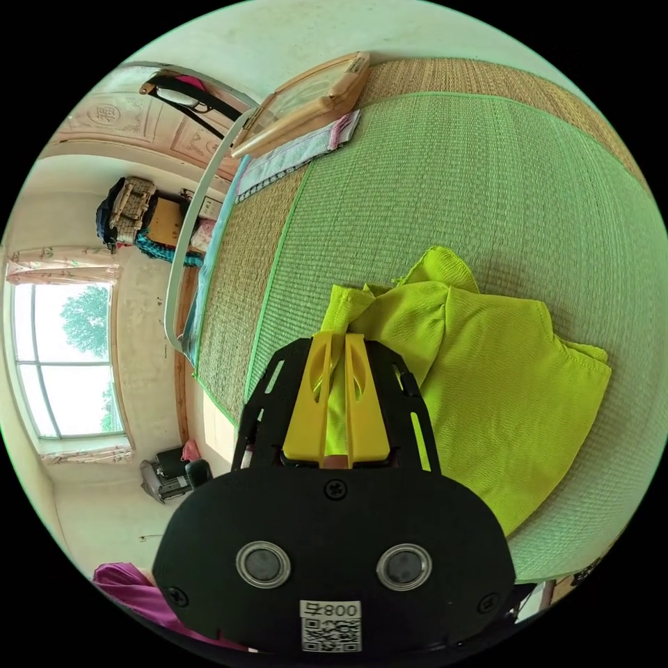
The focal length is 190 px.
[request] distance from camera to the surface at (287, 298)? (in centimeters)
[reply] 28.5
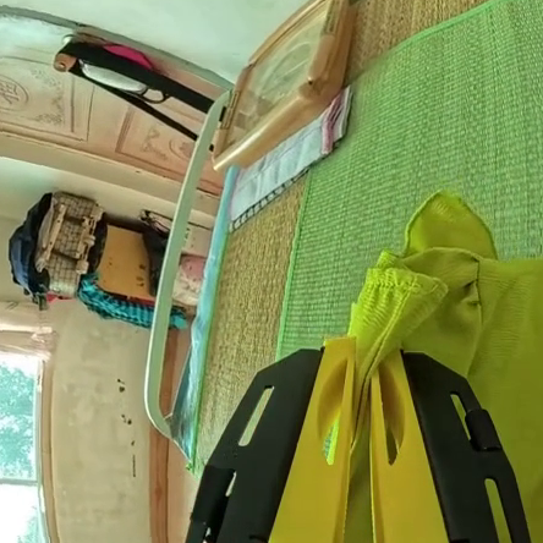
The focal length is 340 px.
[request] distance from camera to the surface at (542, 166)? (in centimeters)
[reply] 22.4
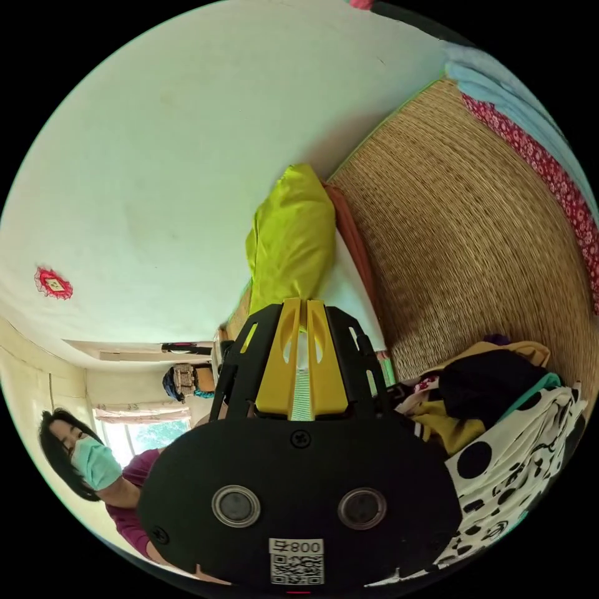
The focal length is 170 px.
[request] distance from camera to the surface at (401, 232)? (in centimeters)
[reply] 20.9
